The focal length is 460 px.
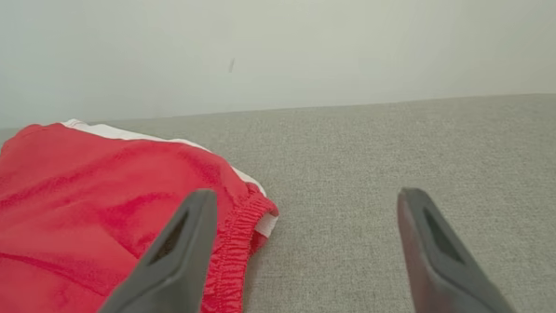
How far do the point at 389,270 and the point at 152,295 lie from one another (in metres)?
0.196

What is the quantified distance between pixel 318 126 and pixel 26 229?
0.773 ft

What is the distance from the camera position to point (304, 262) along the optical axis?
10.35 inches

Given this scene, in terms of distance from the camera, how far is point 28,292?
24.5 cm

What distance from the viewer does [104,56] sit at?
60.8 cm

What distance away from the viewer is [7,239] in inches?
10.93

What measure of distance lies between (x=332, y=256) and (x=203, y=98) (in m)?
0.409

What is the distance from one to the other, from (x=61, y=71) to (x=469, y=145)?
1.715ft

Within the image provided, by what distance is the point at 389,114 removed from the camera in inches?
16.82

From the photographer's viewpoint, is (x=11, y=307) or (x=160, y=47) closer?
(x=11, y=307)

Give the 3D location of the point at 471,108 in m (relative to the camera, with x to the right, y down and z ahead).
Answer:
(0.185, -0.046, 0.424)

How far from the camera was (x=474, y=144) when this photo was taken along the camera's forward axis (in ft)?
1.169

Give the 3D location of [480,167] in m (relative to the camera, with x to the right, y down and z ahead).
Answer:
(0.150, 0.008, 0.329)

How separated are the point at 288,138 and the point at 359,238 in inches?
5.49

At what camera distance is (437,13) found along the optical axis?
0.541m

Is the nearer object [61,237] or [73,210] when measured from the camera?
[61,237]

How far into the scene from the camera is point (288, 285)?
250 mm

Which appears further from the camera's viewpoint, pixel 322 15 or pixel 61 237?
pixel 322 15

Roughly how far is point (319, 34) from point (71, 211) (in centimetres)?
37.6

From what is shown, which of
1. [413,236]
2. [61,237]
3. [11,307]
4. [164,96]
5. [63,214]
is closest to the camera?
[413,236]

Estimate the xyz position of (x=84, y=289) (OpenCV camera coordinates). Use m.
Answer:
(-0.098, 0.068, 0.242)

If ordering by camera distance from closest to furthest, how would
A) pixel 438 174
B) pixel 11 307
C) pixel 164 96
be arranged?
pixel 11 307 → pixel 438 174 → pixel 164 96

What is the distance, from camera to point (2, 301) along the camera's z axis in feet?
0.819
